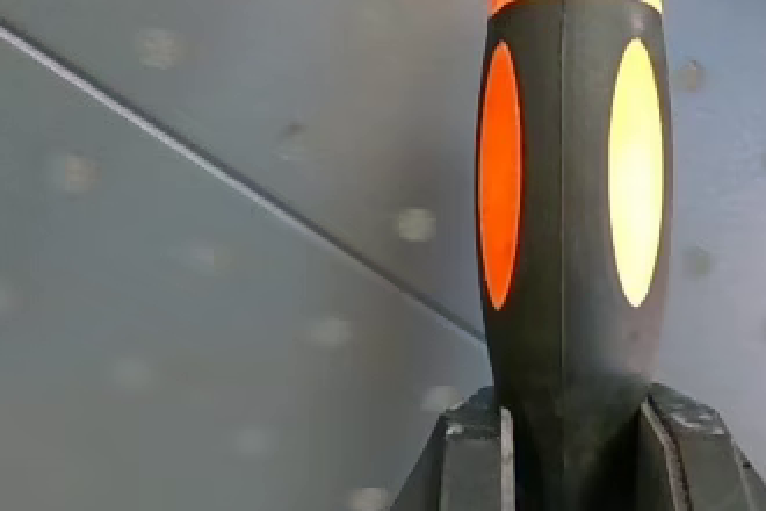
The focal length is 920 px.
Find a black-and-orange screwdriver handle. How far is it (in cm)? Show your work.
Location: (574, 98)
Opposite edges: (481, 282), (665, 282)
Size in the image = 665 - 481 = 184 px
True size ≈ 2.3 cm
Distance = focal length * true size / size in the image = 920 * 2.3 / 184 = 11.5 cm
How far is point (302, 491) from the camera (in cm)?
17.1
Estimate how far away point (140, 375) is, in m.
0.155
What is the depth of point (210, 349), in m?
0.157
